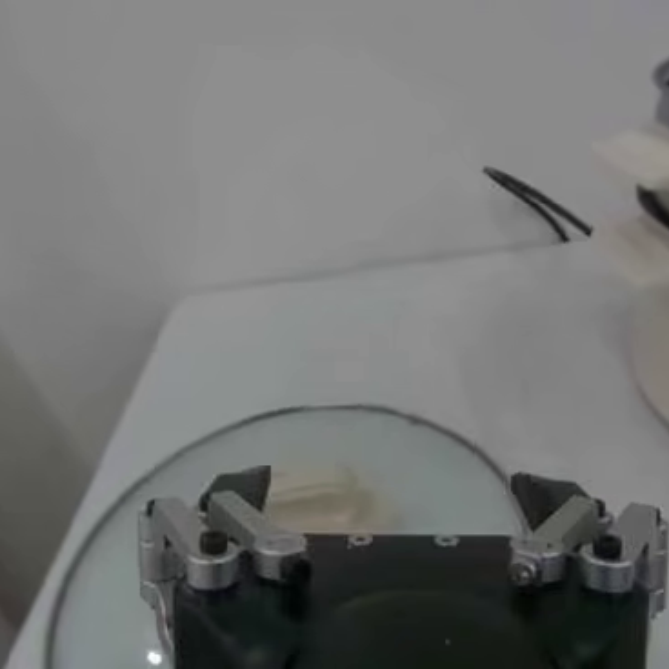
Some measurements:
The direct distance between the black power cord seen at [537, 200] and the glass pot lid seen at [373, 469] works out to 0.395 m.
